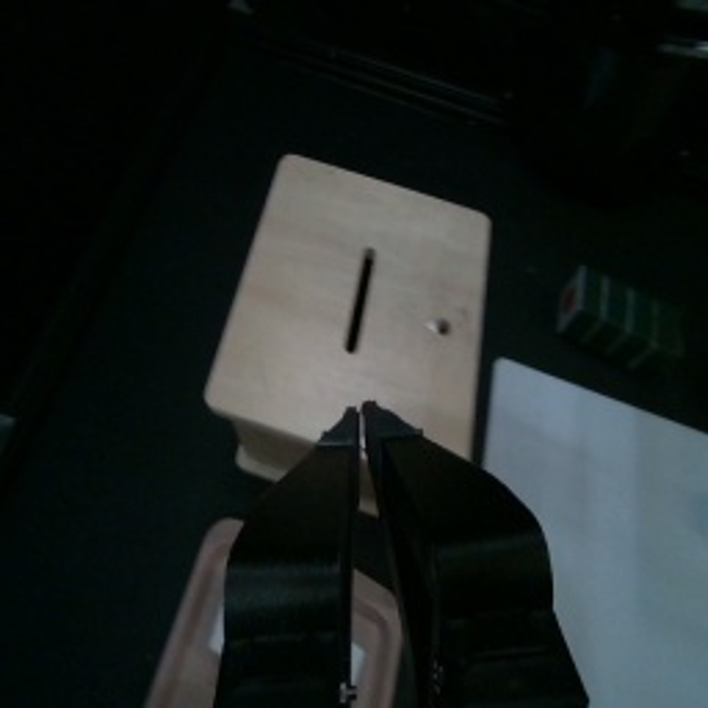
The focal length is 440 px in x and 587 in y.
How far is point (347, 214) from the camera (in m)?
0.283
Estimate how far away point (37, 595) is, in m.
0.298
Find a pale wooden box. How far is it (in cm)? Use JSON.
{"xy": [283, 371], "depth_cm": 25.1}
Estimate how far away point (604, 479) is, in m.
0.359
